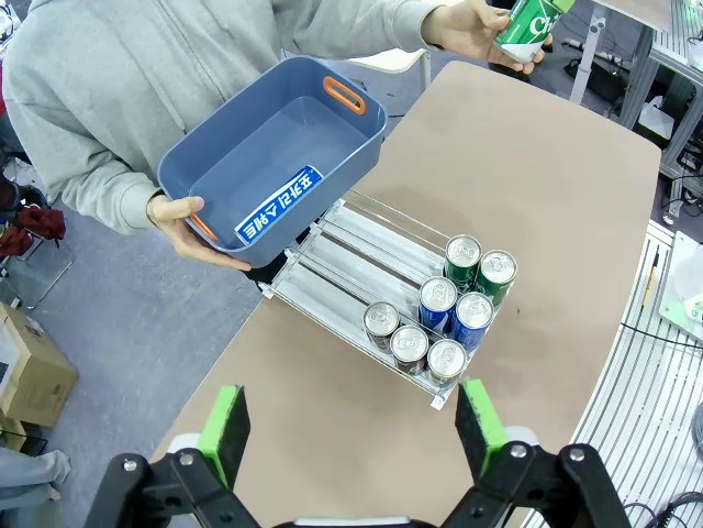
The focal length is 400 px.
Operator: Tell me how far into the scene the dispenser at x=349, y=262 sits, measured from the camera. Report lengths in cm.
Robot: Roughly 72.2 cm from the viewpoint.
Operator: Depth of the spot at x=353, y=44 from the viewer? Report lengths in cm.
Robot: Close to 56.8 cm.
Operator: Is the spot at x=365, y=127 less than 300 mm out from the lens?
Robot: No
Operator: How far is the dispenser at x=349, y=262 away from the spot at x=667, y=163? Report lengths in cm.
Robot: It comes to 180.9 cm.
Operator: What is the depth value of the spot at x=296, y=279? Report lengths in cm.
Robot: Approximately 72.5 cm.
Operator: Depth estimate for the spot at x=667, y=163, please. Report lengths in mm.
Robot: About 1468 mm from the camera.
